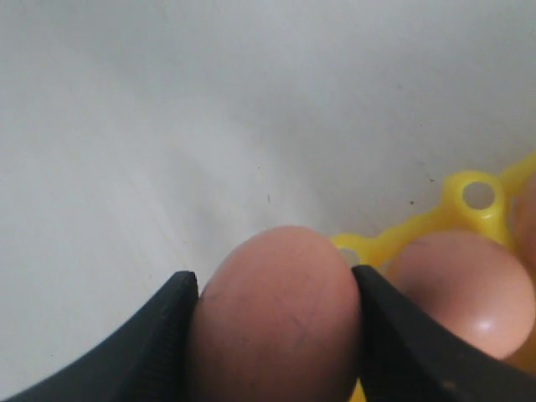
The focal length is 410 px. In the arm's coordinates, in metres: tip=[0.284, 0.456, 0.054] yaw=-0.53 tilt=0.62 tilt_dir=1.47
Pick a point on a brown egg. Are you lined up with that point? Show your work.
Brown egg: pixel (276, 327)
Going straight down, the gripper lands at: (272, 299)
Gap right in the picture ≈ 0.009 m
Gap up in the picture ≈ -0.003 m
Picture right, in the arm's axes = (cos(yaw), sin(yaw)) = (cos(-0.53), sin(-0.53)) = (0.863, -0.506)
Picture up, in the arm's axes = (-sin(yaw), cos(yaw)) = (0.506, 0.863)
Move = gap right * picture right + gap up * picture up = 0.009 * (0.863, -0.506) + (-0.003) * (0.506, 0.863) = (0.006, -0.007) m
Target = tip + move = (0.284, 0.456) + (0.006, -0.007) = (0.290, 0.449) m
Distance to move = sqrt(0.006^2 + (-0.007)^2) = 0.009 m
Lined up (within 0.02 m)? 0.009 < 0.02, so yes
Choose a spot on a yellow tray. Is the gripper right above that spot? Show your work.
Yellow tray: pixel (477, 219)
Going straight down, the gripper lands at: (272, 299)
Gap right in the picture ≈ 0.060 m
Gap up in the picture ≈ 0.026 m
Picture right, in the arm's axes = (cos(yaw), sin(yaw)) = (cos(-0.53), sin(-0.53)) = (0.863, -0.506)
Picture up, in the arm's axes = (-sin(yaw), cos(yaw)) = (0.506, 0.863)
Move = gap right * picture right + gap up * picture up = 0.060 * (0.863, -0.506) + 0.026 * (0.506, 0.863) = (0.065, -0.008) m
Target = tip + move = (0.284, 0.456) + (0.065, -0.008) = (0.349, 0.448) m
Distance to move = sqrt(0.065^2 + (-0.008)^2) = 0.065 m
Lined up (within 0.02 m)? 0.065 >= 0.02, so no
